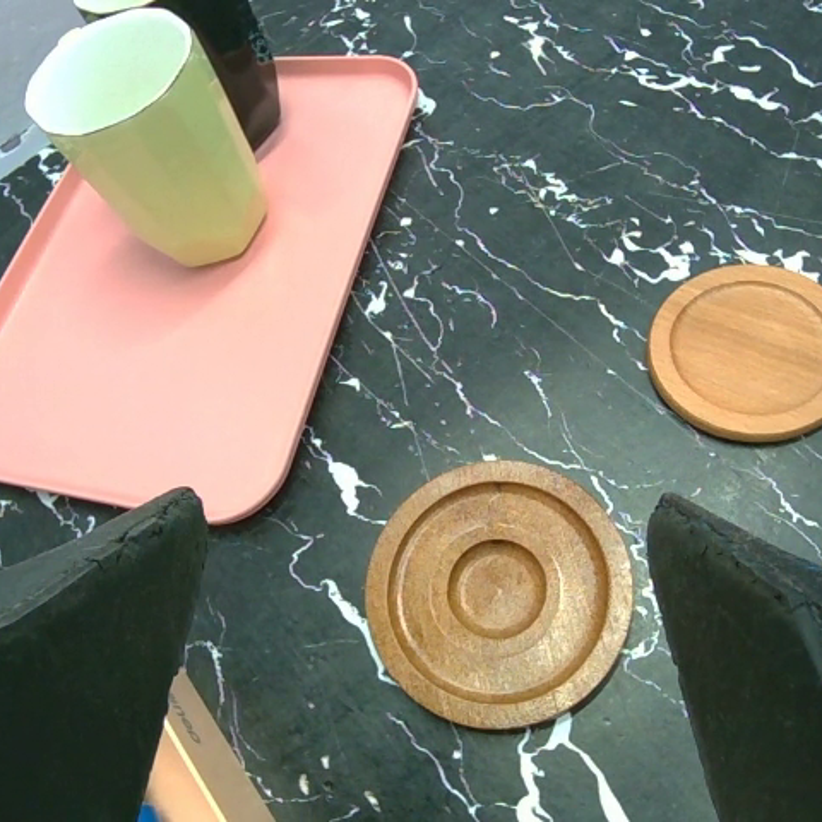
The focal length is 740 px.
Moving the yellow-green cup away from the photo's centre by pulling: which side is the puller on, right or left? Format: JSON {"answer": "left"}
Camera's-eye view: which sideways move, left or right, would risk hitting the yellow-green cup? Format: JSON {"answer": "left"}
